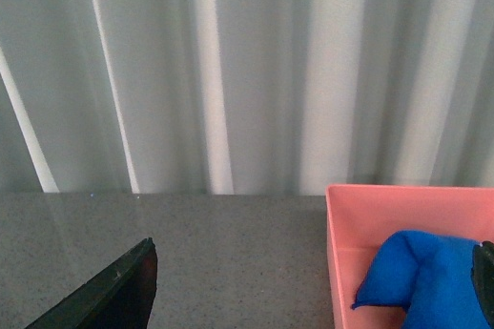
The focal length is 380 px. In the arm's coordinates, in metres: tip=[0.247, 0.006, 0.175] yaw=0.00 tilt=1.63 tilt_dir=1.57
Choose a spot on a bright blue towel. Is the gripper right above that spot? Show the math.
Bright blue towel: at (434, 315)
Spot straight below the gripper: below the image
Offset right in the image ≈ 0.140 m
Offset up in the image ≈ 0.183 m
Image right, in the arm's axes = (cos(yaw), sin(yaw)) = (cos(0.00), sin(0.00)) = (1.000, 0.000)
Image up, in the arm's axes = (-sin(yaw), cos(yaw)) = (0.000, 1.000)
Move = offset right * image right + offset up * image up = 0.140 * (1.000, 0.000) + 0.183 * (0.000, 1.000) = (0.140, 0.183) m
New position = tip + move = (0.247, 0.006) + (0.140, 0.183) = (0.387, 0.189) m
Length of the move = sqrt(0.140^2 + 0.183^2) = 0.230 m
Lined up (within 0.02 m)? 0.230 >= 0.02, so no
